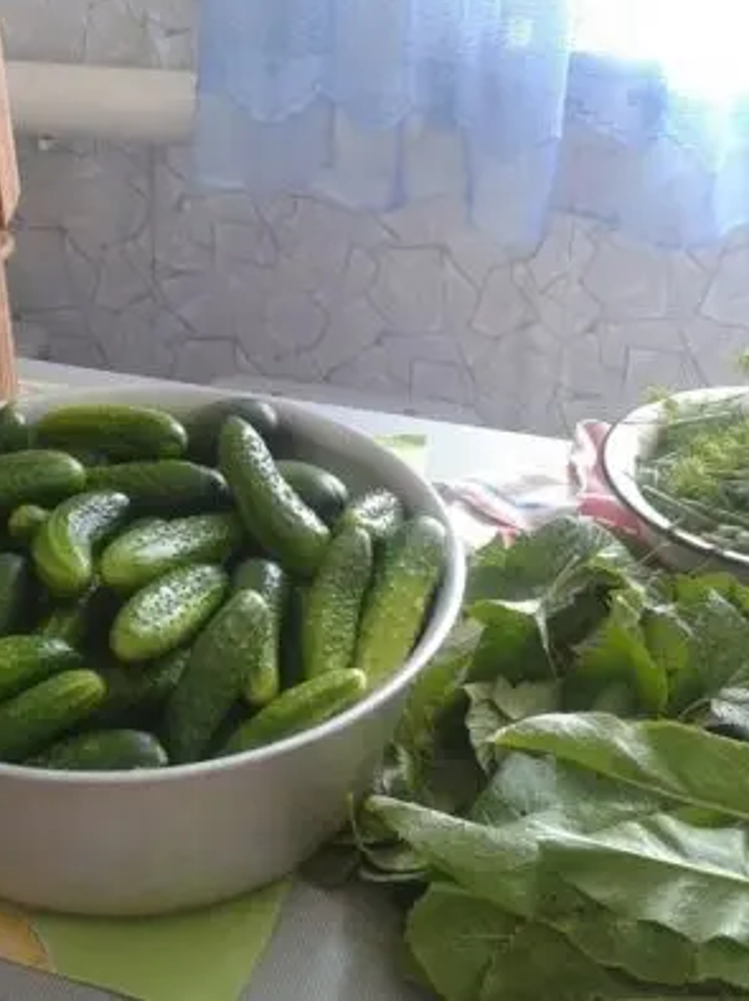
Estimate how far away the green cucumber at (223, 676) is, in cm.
53.9
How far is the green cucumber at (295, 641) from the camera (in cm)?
57.9
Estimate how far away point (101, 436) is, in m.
0.664
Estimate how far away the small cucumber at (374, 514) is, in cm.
61.7
